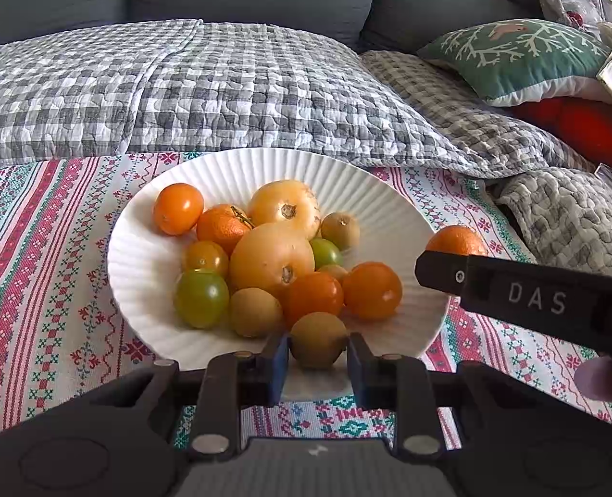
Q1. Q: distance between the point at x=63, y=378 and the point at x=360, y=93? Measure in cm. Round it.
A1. roughly 41cm

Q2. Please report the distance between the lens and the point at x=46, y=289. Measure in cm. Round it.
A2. The point at x=46, y=289 sits about 20cm away.

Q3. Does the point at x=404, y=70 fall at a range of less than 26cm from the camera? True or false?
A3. false

